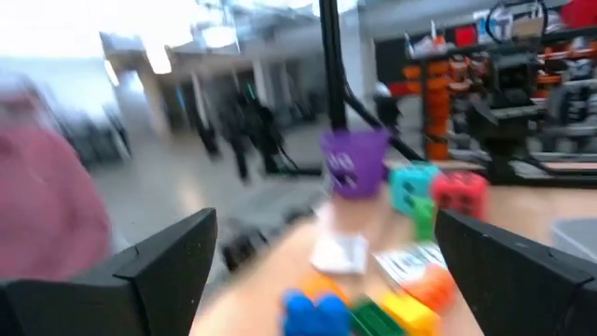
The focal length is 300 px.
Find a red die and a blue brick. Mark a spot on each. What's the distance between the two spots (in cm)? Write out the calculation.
Red die: at (459, 187), depth ≈ 46.7 cm
Blue brick: at (411, 177), depth ≈ 54.8 cm
Gap in the image plane ≈ 4.6 cm
Depth gap = 54.8 - 46.7 = 8.1 cm
Straight-line distance = √(gap in the image plane² + depth gap²) = √(4.6² + 8.1²) = 9.3 cm
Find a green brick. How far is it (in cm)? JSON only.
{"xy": [371, 315], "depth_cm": 30.8}
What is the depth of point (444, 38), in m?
2.543
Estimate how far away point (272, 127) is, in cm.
89.0
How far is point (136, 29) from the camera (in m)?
3.752
